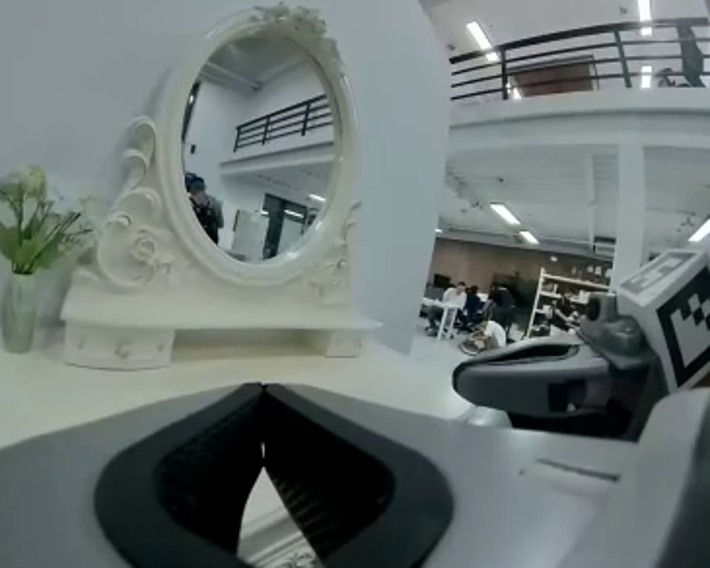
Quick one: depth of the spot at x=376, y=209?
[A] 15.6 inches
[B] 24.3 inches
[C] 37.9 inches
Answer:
[C] 37.9 inches
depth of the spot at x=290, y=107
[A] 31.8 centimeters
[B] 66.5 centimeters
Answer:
[B] 66.5 centimeters
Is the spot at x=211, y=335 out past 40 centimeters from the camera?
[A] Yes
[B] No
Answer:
[A] Yes
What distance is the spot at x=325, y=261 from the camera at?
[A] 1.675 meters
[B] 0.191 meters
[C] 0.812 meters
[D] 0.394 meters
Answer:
[C] 0.812 meters
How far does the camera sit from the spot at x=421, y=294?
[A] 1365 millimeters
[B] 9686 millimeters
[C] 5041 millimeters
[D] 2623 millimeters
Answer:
[A] 1365 millimeters
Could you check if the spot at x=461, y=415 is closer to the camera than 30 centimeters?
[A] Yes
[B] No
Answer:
[B] No
